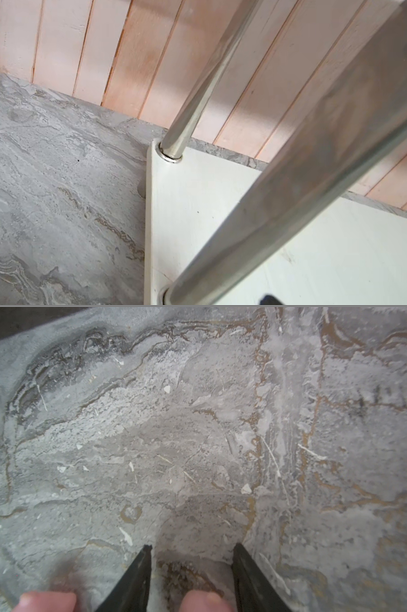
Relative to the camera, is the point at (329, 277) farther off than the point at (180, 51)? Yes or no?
no

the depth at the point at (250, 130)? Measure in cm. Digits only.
53.4

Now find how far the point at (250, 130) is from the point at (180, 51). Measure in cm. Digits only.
17.2

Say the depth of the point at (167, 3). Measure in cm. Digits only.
40.4

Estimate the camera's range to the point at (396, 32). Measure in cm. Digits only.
12.0

